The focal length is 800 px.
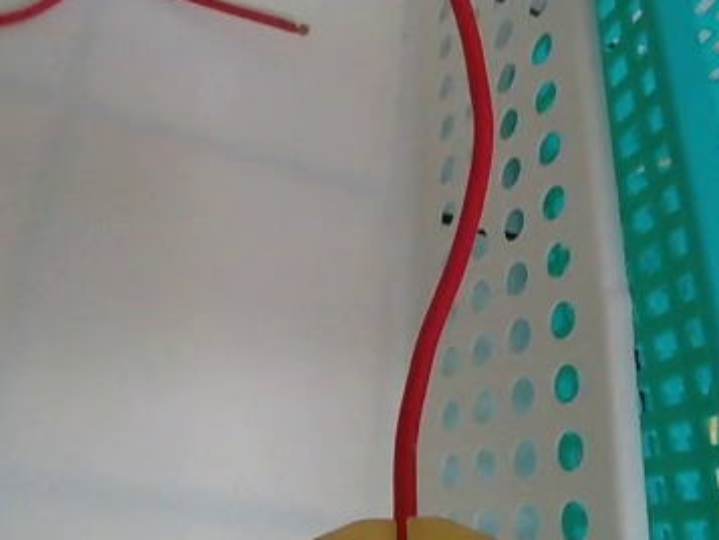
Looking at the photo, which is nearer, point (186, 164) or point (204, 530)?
point (204, 530)

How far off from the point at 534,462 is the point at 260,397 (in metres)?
0.07

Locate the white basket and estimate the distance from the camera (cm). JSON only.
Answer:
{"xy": [528, 85], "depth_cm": 20.8}

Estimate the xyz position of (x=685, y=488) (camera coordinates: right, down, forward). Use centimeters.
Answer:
(6.6, 4.4, 15.7)

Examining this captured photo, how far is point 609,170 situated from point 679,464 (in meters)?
0.07

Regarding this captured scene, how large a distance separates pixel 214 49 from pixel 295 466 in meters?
0.12

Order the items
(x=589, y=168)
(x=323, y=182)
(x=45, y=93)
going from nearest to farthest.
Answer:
(x=589, y=168)
(x=45, y=93)
(x=323, y=182)

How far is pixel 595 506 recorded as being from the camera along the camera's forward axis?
16.0cm

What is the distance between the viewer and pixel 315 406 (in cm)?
21.9

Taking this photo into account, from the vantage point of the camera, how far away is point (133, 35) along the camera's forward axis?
0.761 feet

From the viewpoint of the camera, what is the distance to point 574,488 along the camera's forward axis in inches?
6.56

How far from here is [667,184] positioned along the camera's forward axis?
0.539ft

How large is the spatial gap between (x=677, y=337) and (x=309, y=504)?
104 millimetres

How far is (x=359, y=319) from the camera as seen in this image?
23.3 centimetres

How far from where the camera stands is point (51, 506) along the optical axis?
185mm

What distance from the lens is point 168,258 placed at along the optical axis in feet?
0.71

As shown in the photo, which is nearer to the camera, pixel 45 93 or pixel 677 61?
pixel 677 61

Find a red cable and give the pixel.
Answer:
(480, 168)

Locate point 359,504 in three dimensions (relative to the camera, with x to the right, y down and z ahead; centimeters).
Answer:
(0.0, 6.3, 21.5)
